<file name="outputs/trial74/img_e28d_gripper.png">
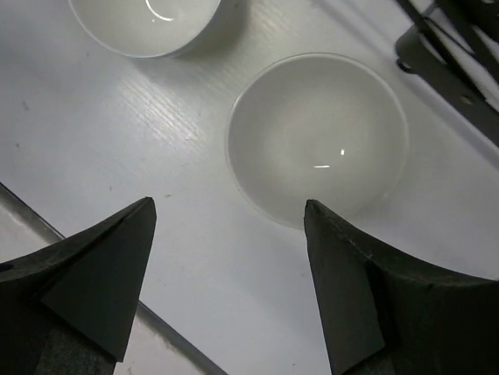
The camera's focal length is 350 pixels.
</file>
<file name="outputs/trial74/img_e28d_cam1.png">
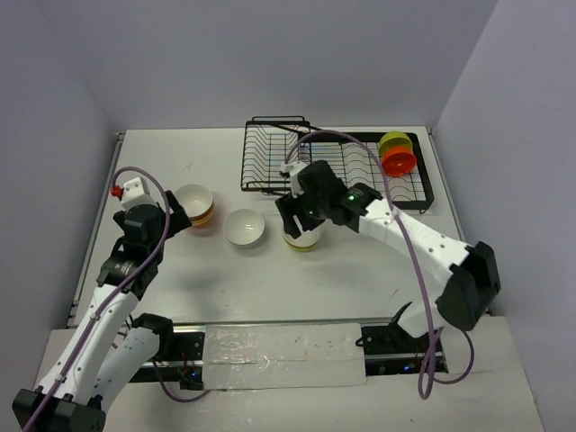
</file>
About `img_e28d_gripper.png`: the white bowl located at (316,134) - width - 11.4 cm
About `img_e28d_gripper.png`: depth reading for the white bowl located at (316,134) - 29.6 cm
